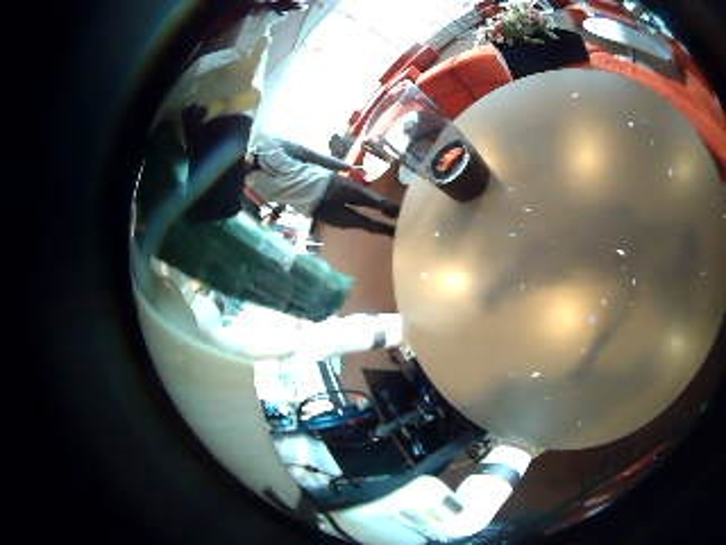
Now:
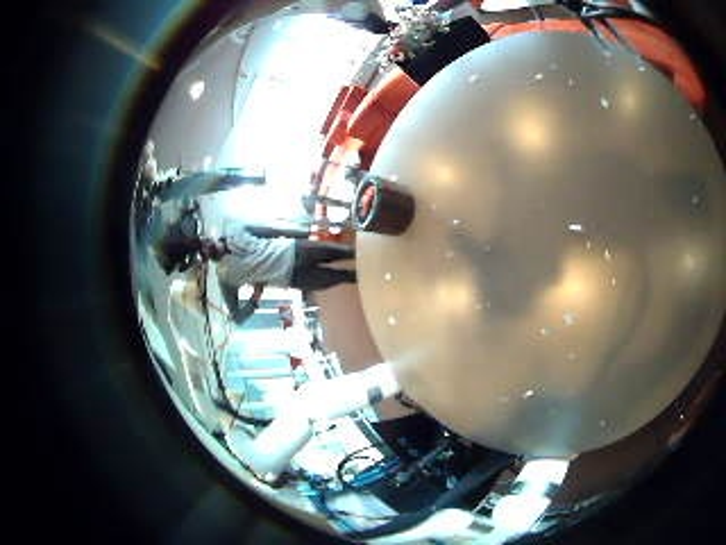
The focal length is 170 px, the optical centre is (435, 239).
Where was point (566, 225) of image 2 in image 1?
[609, 247]
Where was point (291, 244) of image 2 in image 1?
[327, 175]
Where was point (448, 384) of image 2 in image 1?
[459, 348]
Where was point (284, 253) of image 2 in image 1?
[317, 182]
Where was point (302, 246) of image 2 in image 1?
[337, 181]
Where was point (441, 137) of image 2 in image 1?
[530, 132]
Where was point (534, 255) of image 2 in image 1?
[581, 260]
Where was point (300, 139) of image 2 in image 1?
[357, 80]
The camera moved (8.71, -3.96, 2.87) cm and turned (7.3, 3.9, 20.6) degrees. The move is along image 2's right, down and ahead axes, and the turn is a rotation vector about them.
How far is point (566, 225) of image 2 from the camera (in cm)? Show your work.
In image 1: (609, 247)
Lens distortion: too large to triangulate
Estimated depth ≈ 17.4 cm
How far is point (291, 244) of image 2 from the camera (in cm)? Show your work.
In image 1: (327, 175)
Lens distortion: too large to triangulate
Estimated depth ≈ 90.4 cm
